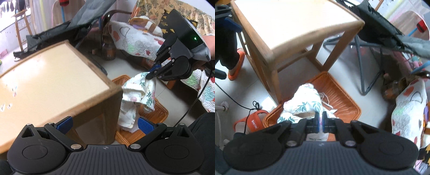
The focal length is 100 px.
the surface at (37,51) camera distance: 43.6 cm
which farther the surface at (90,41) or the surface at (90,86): the surface at (90,41)
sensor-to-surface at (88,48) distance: 110.2 cm
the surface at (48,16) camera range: 74.9 cm
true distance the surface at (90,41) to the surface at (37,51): 75.3 cm
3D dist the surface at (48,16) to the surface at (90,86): 118.4 cm
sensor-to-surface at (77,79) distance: 23.1 cm
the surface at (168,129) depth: 8.3 cm
